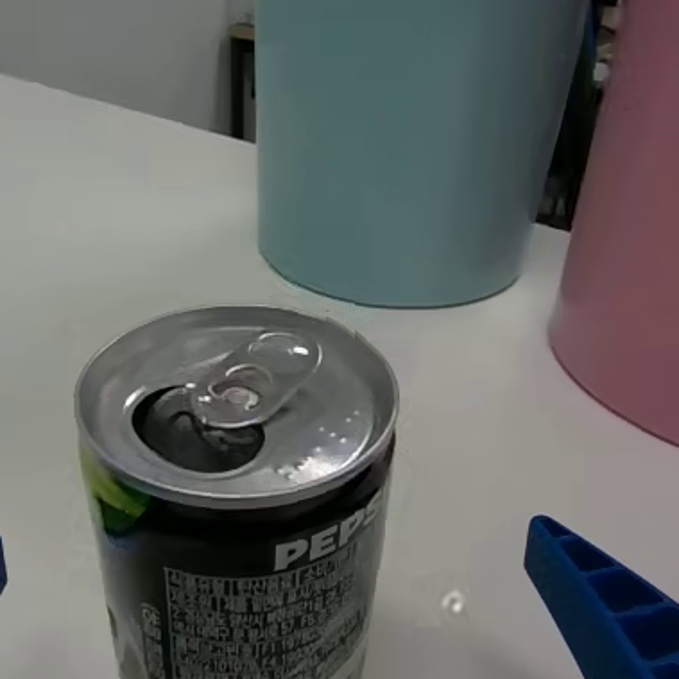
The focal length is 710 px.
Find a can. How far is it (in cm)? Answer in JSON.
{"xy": [242, 574], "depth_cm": 10.2}
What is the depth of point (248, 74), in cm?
191.1
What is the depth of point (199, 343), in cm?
12.8
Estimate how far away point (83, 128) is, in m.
0.595
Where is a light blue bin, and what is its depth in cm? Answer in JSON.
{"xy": [412, 38], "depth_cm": 27.7}
